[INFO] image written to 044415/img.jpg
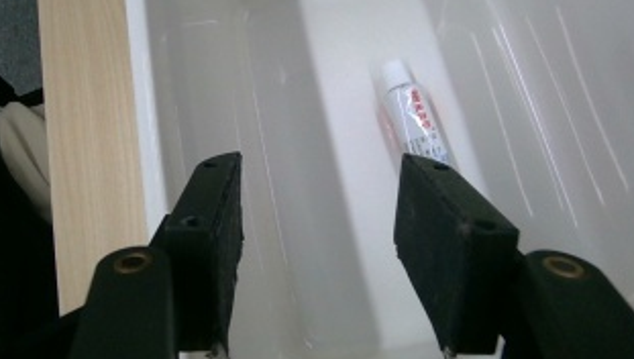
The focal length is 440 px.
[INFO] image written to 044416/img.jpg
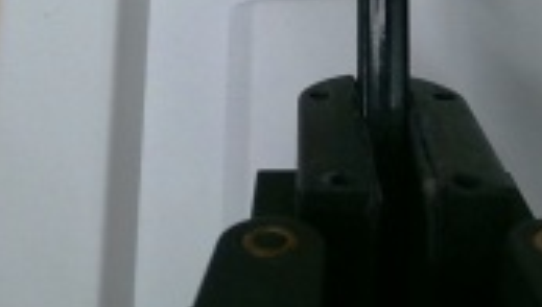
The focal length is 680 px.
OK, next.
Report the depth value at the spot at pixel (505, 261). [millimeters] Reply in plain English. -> 70 millimetres or so.
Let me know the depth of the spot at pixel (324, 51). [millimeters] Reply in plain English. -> That's 129 millimetres.
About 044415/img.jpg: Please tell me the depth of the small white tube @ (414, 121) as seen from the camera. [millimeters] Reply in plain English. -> The camera is 247 millimetres from the small white tube @ (414, 121).
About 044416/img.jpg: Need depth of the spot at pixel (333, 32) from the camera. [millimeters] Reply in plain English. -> I'd say 128 millimetres.
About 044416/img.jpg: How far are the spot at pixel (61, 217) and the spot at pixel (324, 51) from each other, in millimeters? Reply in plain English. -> They're about 70 millimetres apart.
